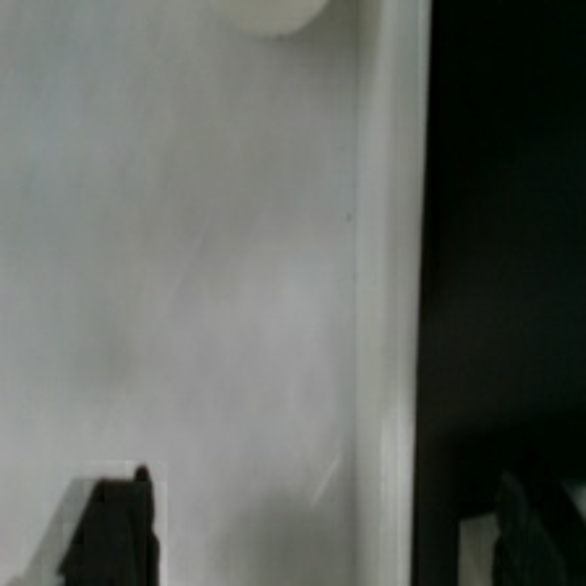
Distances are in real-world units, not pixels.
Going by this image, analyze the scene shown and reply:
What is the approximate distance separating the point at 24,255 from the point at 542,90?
13.4 centimetres

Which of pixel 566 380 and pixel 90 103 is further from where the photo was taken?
pixel 566 380

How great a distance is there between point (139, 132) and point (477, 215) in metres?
0.087

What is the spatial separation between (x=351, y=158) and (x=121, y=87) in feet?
0.187

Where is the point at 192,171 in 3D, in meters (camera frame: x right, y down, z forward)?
(-0.026, -0.017, 0.104)

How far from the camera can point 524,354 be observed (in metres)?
0.119

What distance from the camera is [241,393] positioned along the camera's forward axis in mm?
115

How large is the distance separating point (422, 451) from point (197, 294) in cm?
7.0

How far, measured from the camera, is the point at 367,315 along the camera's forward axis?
0.373 feet

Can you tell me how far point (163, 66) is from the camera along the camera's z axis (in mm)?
99

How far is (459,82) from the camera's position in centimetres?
10.4

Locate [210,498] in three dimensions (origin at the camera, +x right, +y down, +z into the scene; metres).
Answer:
(-0.025, 0.034, 0.119)

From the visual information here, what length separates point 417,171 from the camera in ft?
0.351

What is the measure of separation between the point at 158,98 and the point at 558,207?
0.105 meters

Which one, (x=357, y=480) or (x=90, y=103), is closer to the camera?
(x=90, y=103)

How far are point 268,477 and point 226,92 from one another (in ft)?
0.201

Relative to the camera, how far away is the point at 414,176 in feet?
0.352

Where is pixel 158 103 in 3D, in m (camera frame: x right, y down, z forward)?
(-0.034, -0.025, 0.100)

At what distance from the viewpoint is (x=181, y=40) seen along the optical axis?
98 millimetres

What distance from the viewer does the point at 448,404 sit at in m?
0.120
